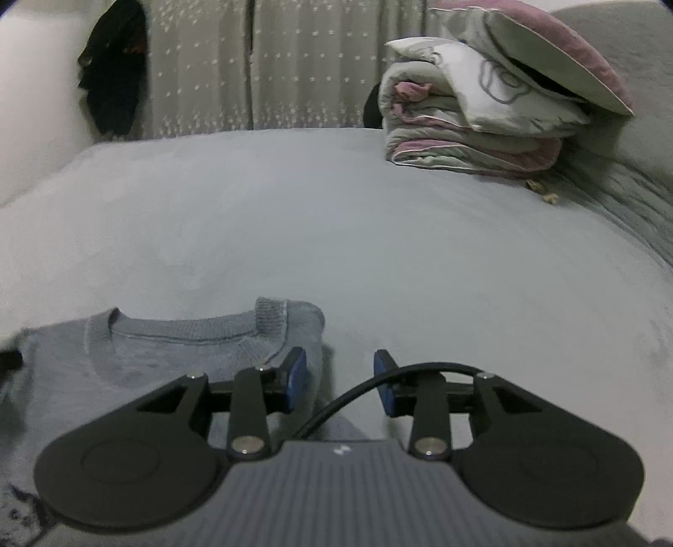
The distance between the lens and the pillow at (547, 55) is 40 cm.
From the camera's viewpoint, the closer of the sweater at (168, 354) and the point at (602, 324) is the sweater at (168, 354).
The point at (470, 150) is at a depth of 68 cm.
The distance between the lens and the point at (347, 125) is 216 cm.
